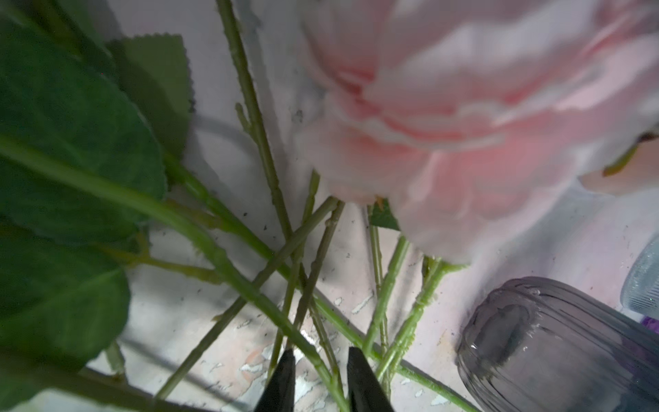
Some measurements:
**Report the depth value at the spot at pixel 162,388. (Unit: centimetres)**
10 centimeters

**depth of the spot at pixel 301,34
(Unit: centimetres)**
8 centimeters

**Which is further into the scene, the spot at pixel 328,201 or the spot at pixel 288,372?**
The spot at pixel 328,201

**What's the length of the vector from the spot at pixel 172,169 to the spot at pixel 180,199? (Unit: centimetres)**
1 centimeter

